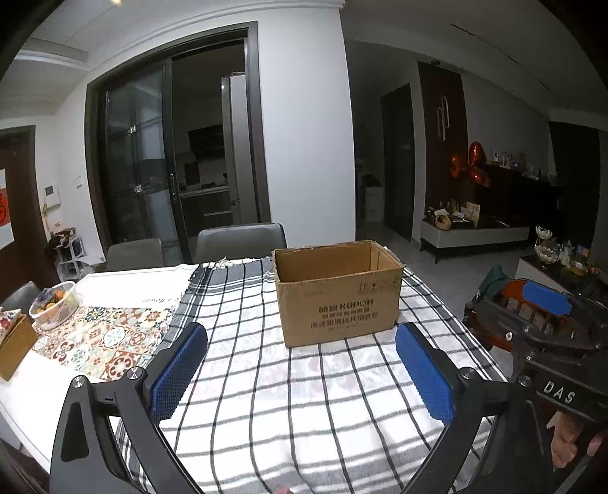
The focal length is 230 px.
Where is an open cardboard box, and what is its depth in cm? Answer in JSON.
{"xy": [338, 293], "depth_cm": 39.1}
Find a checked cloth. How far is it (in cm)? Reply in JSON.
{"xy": [266, 399], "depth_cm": 32.5}
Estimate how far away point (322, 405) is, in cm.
31.1
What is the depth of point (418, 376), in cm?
8.4
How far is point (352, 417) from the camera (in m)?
0.284
